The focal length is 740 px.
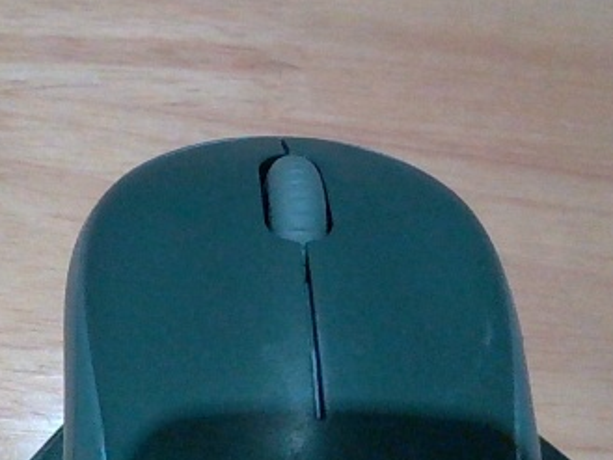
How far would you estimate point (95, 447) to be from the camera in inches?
2.86

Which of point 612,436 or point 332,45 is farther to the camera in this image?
point 332,45

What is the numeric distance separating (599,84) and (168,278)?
0.470 ft

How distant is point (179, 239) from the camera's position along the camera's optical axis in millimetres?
89

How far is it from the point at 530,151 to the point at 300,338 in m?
0.108

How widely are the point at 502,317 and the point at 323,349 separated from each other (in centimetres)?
2.4

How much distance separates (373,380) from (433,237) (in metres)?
0.024

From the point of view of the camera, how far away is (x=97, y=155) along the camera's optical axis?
152 mm

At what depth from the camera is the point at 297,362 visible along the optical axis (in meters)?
0.079

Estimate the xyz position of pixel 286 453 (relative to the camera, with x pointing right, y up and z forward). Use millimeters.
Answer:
(-2, -22, 73)

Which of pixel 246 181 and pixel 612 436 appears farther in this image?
pixel 612 436

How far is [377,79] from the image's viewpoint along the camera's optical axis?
0.592ft

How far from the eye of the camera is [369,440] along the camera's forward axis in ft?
0.248

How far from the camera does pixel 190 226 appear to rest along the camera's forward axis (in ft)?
0.297

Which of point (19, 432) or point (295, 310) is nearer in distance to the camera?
point (295, 310)

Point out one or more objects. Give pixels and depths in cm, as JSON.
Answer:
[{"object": "mouse", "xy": [299, 358], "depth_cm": 7.9}]

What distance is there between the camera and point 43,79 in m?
0.164

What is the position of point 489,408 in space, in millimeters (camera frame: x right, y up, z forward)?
(19, -19, 81)
